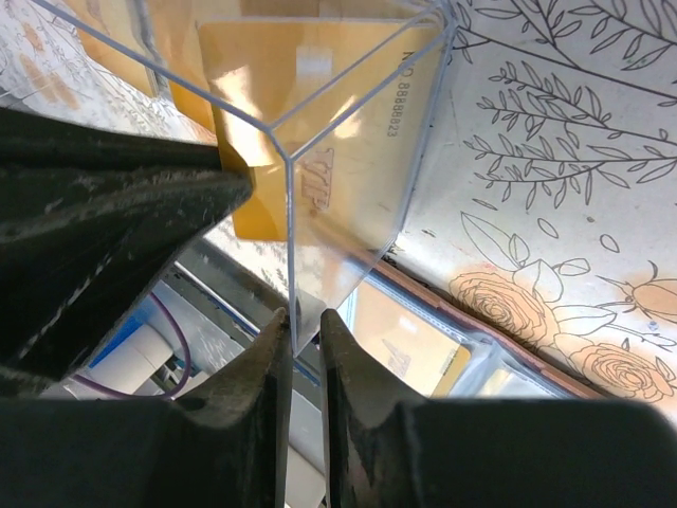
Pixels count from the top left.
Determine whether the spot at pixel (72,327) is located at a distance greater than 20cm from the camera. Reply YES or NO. NO
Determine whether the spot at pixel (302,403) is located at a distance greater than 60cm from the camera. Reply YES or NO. NO
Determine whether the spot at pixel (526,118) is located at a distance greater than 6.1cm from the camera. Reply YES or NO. YES
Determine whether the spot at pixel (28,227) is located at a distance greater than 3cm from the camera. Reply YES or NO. YES
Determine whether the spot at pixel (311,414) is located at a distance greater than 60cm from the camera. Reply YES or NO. NO
